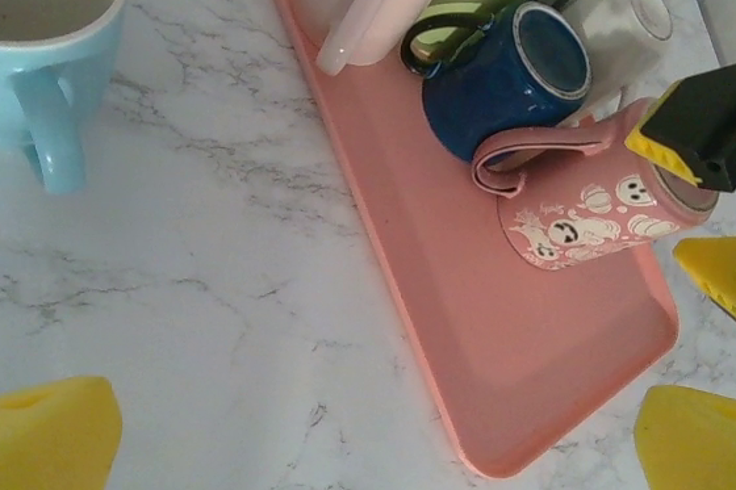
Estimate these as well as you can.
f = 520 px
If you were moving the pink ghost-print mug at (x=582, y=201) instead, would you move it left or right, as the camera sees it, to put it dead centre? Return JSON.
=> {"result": "left"}
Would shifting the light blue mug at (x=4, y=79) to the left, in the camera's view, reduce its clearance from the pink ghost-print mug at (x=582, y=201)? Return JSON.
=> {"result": "no"}
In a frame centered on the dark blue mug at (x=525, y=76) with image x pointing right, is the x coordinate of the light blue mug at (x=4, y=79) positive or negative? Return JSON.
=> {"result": "negative"}
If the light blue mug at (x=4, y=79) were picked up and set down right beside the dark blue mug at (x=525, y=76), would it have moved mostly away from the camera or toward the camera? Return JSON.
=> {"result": "away from the camera"}
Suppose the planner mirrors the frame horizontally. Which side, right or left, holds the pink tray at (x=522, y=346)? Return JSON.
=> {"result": "left"}
